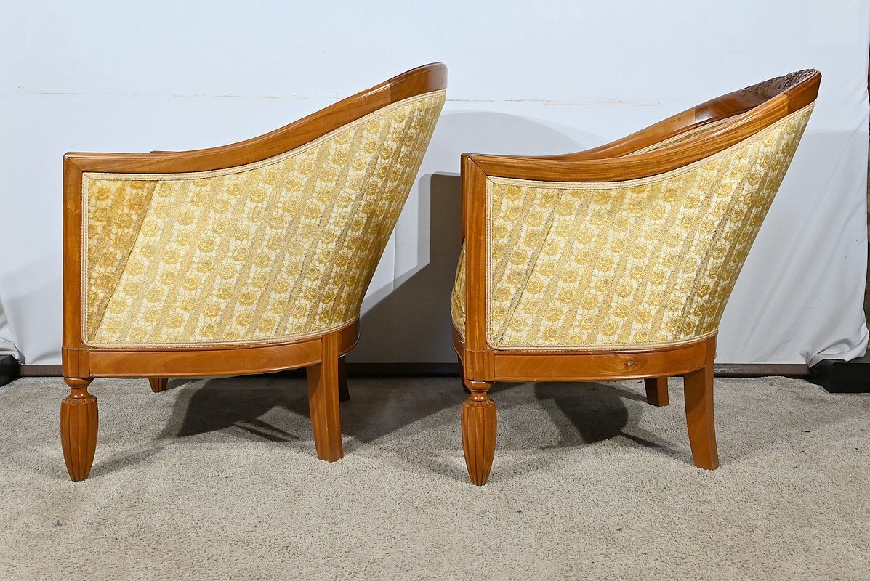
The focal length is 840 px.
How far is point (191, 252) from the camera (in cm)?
152.6
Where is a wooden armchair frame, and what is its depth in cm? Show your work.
Pixel: (606, 167)
Endpoints: (467, 466), (808, 70)
Apparent size = sqrt((808 - 467)**2 + (466 - 70)**2) = 523 px
Physical size ~ 96.9 cm
Depth = focal length * physical size / apparent size = 840 * 96.9 / 523 = 155.6 cm
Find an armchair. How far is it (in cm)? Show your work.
Pixel: (618, 255)
Endpoints: (462, 408), (820, 78)
Apparent size = sqrt((820 - 462)**2 + (408 - 78)**2) = 487 px
Physical size ~ 88.8 cm
Depth = focal length * physical size / apparent size = 840 * 88.8 / 487 = 153.2 cm
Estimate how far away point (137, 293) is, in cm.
153.2
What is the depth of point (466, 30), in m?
2.205
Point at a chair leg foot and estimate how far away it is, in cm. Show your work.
Pixel: (325, 401)
Endpoints: (325, 335), (327, 461)
Apparent size = sqrt((327 - 325)**2 + (461 - 335)**2) = 126 px
Physical size ~ 25.1 cm
Depth = focal length * physical size / apparent size = 840 * 25.1 / 126 = 167.3 cm
